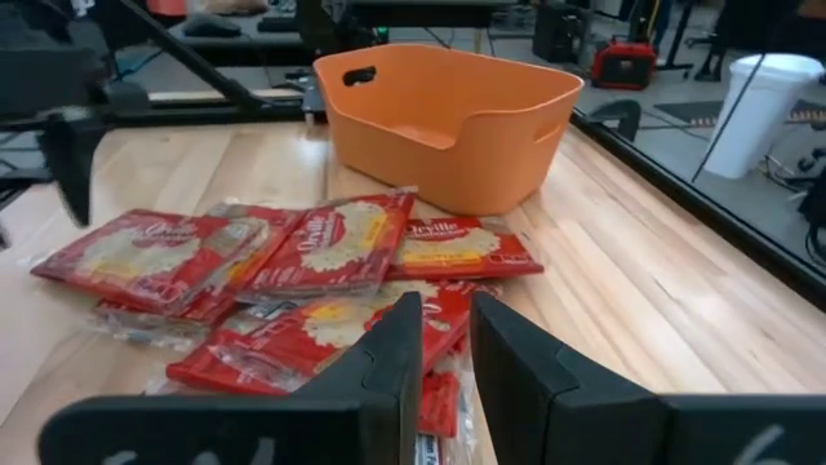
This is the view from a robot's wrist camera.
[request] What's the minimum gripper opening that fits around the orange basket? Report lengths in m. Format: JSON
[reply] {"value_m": 0.255}
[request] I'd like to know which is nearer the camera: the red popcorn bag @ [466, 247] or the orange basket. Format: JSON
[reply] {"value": "red popcorn bag"}
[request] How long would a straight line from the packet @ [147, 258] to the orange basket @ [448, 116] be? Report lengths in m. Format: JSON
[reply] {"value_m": 0.408}
